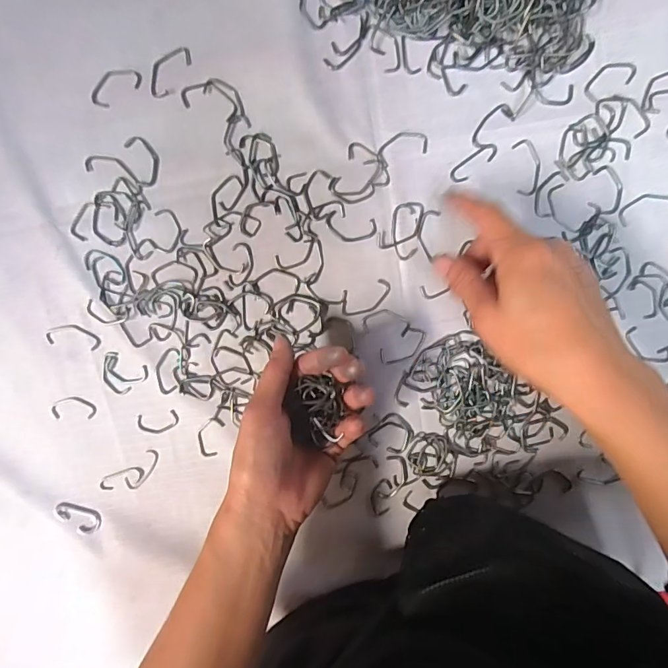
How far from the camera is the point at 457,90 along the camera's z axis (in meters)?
0.32

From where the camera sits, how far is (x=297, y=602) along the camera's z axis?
14.83 inches

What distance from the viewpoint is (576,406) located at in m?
0.22

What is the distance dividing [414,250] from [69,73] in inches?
10.80

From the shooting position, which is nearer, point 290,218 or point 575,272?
point 575,272

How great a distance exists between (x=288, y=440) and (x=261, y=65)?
0.26m

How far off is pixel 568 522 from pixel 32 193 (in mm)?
488

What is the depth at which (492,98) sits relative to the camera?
12.48 inches

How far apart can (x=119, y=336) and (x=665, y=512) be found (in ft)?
1.19

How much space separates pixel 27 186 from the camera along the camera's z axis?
0.33 metres

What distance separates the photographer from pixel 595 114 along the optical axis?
1.040 feet

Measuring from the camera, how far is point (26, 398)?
35.6 cm

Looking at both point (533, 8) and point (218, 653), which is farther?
point (533, 8)

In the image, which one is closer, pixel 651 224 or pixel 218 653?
pixel 218 653

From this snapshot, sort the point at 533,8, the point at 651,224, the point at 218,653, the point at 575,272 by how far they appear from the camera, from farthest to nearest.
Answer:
the point at 651,224
the point at 533,8
the point at 218,653
the point at 575,272

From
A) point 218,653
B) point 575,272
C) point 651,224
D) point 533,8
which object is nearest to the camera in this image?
point 575,272

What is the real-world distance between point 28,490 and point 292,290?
0.28 m

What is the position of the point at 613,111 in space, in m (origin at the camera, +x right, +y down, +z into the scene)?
(0.198, -0.158, 0.315)

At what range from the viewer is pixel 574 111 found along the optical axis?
318mm

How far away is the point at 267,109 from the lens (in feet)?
1.04

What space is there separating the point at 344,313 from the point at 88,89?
0.790 feet

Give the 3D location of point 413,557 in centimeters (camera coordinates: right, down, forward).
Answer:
(5.5, 15.4, 30.7)

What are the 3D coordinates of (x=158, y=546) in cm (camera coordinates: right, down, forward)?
(-14.7, 17.7, 37.2)
